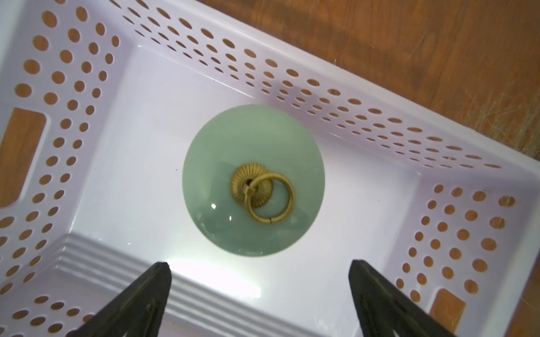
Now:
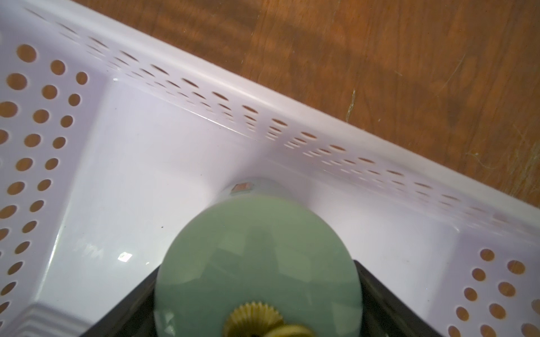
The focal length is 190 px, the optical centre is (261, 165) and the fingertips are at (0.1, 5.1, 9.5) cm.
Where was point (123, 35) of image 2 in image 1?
out of view
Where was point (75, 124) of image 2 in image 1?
[108, 79]
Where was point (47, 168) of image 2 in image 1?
[86, 113]
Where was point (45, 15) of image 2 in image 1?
out of view
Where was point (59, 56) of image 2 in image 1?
[102, 20]
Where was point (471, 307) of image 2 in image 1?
[425, 229]
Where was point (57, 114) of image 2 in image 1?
[97, 68]
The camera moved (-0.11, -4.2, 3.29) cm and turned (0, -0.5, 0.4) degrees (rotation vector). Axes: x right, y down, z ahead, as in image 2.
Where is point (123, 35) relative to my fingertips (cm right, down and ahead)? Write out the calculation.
Match in image 1: out of view, so can't triangulate
Depth ≈ 7.7 cm
Right of the camera ≈ -5.6 cm
Down from the camera ≈ -5.0 cm
From the fingertips = (right, down, depth) - fingertips = (-5.6, -5.0, 7.7) - (0.1, 5.1, 9.5) = (-5.7, -10.1, -1.8) cm
Between the fingers? no
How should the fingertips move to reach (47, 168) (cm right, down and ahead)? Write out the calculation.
Match in image 1: (86, 113)
Lens distortion: small
Without the rotation = (86, 113) rotated by (0, 0.5, -0.4) degrees = (89, 115)
Shift in y = 115 - 168 = -53 px
Pixels from centre = 115 - 165 = -50 px
Depth = (focal length × move down - pixels from centre × move ahead) / shift = (190 × (-4.2) - (-50) × 3.29) / (-53) = (-798 - (-164.5)) / (-53) = -633.5 / (-53) = 12.0 cm
Right of the camera = (x - centre x) × depth / focal length = (47 - 261) × 12.0 / 190 = -13.5 cm
Down from the camera = (y - centre y) × depth / focal length = (168 - 165) × 12.0 / 190 = 0.2 cm
From the fingertips = (right, down, depth) - fingertips = (-13.5, 0.2, 12.0) - (0.1, 5.1, 9.5) = (-13.6, -4.9, 2.5) cm
Between the fingers? no
